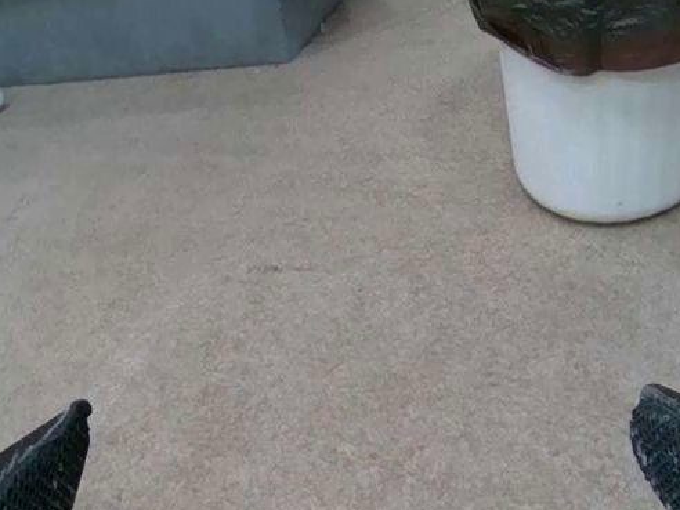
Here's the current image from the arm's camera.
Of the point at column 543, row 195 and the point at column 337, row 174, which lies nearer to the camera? point at column 543, row 195
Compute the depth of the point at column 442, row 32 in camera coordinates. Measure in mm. 1092
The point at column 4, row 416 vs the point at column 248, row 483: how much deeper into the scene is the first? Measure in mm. 148
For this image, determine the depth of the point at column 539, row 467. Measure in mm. 520
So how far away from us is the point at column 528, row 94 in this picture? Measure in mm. 678
